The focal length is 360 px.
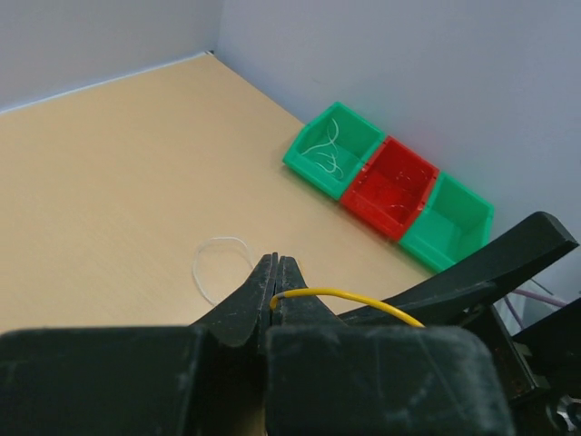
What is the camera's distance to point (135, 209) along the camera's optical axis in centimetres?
48.8

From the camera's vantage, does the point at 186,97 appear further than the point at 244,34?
No

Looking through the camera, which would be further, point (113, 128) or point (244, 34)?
point (244, 34)

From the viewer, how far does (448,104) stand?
0.616m

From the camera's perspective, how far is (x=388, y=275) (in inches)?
22.61

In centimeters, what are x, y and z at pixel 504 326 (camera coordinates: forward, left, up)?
(17.8, -10.7, -5.2)

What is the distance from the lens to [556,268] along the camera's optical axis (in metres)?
0.661

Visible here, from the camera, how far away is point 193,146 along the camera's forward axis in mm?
598

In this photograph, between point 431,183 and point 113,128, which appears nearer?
point 113,128

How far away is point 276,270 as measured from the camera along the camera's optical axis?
121 mm

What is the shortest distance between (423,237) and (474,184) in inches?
5.53

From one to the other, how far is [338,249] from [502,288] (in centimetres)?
40.4

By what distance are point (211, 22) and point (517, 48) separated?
57.9 cm

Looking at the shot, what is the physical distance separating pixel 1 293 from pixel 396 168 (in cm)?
63.3

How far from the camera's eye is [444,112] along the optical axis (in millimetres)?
626

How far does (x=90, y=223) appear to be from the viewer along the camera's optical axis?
1.487 feet

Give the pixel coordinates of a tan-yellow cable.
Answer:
(349, 296)

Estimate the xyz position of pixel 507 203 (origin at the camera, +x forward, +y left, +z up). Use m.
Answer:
(0.650, -0.397, 0.035)
